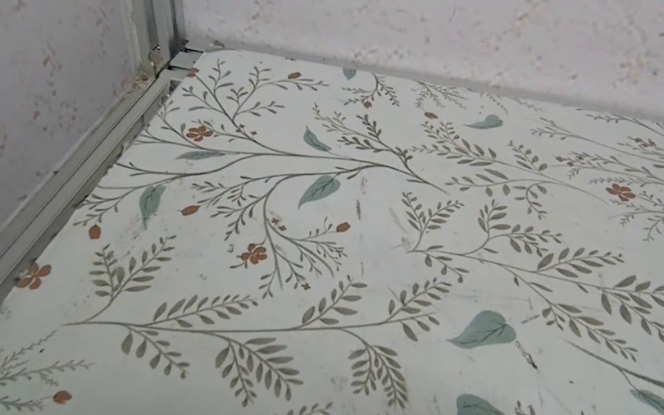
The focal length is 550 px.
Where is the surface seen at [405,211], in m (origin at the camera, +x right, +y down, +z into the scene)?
(0.039, 0.002, 0.311)

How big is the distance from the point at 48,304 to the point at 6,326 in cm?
1.9

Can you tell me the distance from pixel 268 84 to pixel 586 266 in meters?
0.237

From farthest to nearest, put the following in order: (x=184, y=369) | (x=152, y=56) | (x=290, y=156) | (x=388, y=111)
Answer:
1. (x=152, y=56)
2. (x=388, y=111)
3. (x=290, y=156)
4. (x=184, y=369)

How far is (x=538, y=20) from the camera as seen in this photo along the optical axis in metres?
0.420

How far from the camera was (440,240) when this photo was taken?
29.7 centimetres

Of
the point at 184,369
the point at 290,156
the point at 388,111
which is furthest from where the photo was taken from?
the point at 388,111

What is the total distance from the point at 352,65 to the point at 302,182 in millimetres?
176

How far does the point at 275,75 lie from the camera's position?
40.9 cm

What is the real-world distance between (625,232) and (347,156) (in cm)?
16.3

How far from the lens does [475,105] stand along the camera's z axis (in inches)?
15.58

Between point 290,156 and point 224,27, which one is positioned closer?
point 290,156

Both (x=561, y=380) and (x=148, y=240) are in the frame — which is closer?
(x=561, y=380)

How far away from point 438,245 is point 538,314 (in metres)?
0.059

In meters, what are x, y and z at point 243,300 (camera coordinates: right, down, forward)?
(-0.043, 0.042, 0.259)

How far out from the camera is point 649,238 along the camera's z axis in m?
0.309

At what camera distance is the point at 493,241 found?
11.74 inches

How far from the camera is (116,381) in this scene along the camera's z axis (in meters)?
0.225

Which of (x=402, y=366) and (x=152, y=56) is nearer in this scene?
(x=402, y=366)

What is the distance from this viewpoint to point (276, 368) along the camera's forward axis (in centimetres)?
23.4

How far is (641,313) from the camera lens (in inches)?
10.61

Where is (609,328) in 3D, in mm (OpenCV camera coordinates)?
(129, 54, 262)

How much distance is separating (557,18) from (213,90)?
0.256 m
